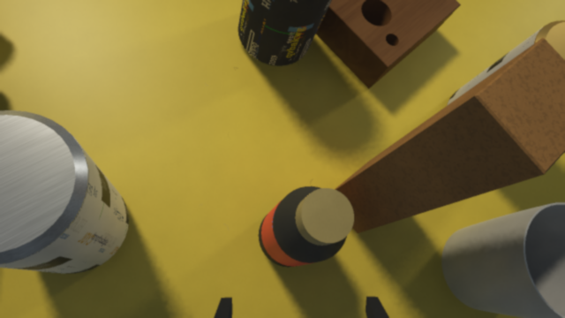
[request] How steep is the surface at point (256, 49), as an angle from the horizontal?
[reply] 90°
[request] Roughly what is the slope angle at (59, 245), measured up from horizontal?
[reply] 90°
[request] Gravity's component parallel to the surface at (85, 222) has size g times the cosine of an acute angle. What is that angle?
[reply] 0°
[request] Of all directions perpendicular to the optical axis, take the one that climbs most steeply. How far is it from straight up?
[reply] 68°
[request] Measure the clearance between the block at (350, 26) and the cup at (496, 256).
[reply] 14cm
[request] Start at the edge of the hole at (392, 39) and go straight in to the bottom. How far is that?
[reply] 1cm
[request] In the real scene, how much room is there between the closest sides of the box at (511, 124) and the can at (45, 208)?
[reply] 15cm
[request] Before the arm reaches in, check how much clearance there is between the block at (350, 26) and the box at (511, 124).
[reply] 7cm
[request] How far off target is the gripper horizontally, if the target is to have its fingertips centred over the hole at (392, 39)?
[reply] 23cm
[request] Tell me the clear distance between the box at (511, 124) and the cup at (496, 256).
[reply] 5cm
